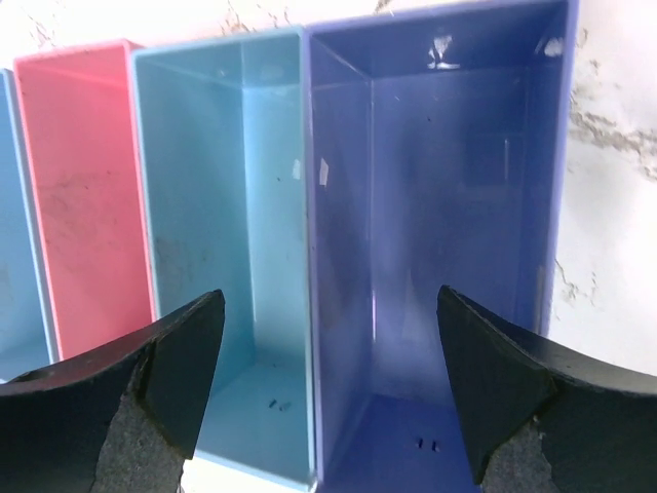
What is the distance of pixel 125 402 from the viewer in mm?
79

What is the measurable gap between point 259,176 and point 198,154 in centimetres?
4.0

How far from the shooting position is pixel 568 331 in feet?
0.582

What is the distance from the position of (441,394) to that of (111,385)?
0.554 feet

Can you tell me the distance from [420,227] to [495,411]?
108mm

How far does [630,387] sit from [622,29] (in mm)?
150

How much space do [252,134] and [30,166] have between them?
0.105 m

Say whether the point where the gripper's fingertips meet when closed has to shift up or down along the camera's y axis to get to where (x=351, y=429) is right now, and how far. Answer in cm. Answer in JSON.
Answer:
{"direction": "down", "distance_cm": 6.4}

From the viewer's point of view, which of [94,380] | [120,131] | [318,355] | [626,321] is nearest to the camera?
[94,380]

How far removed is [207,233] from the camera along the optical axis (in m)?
0.194

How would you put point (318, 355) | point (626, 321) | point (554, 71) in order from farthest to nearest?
point (626, 321) > point (318, 355) > point (554, 71)

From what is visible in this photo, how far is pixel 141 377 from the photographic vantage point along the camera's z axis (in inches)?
3.34

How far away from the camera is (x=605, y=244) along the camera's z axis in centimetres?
16.6

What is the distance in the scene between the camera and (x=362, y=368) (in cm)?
19.7

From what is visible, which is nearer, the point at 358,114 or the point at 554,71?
the point at 554,71

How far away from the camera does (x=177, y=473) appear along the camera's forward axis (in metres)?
0.104

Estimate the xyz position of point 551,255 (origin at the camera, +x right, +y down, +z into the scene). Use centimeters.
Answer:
(6.0, 0.2, 11.1)

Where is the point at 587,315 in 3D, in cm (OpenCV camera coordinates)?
(11.0, 2.9, 17.3)

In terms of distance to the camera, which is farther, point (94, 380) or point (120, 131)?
point (120, 131)

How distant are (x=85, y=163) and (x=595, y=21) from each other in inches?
9.50

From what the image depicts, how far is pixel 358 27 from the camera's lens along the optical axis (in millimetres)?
116

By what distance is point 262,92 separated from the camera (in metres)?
0.207

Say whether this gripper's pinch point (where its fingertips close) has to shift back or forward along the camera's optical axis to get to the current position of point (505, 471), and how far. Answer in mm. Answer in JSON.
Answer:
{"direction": "back", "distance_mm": 58}

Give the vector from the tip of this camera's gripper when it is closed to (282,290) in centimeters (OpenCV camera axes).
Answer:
(-2.8, 0.5, 7.8)

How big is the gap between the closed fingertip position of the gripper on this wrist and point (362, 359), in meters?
0.062

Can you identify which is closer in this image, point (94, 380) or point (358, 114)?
point (94, 380)

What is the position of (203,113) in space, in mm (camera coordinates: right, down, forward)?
(-60, -62, 185)
